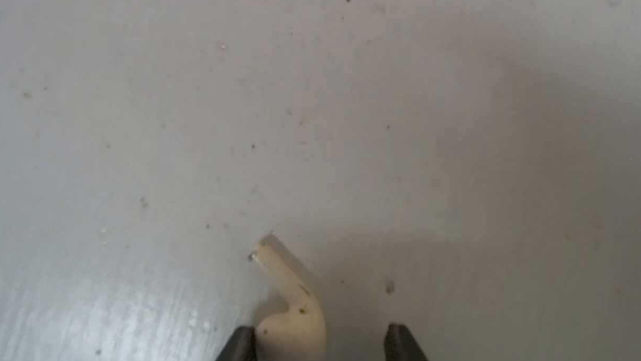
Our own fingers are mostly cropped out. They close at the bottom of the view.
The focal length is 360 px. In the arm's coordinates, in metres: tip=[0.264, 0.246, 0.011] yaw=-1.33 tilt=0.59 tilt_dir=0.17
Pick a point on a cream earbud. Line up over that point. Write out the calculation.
Cream earbud: pixel (290, 332)
Going straight down, the gripper lands at: (318, 343)
Gap right in the image ≈ -0.008 m
Gap up in the image ≈ 0.002 m
Image right, in the arm's axes = (cos(yaw), sin(yaw)) = (cos(-1.33), sin(-1.33)) = (0.238, -0.971)
Image up, in the arm's axes = (-sin(yaw), cos(yaw)) = (0.971, 0.238)
Move = gap right × image right + gap up × image up = -0.008 × (0.238, -0.971) + 0.002 × (0.971, 0.238) = (0.000, 0.008) m
Goal = tip + move = (0.264, 0.246) + (0.000, 0.008) = (0.264, 0.254) m
Length of the move = √(0.000² + 0.008²) = 0.008 m
Lined up already (within 0.02 m)? 0.008 < 0.02, so yes
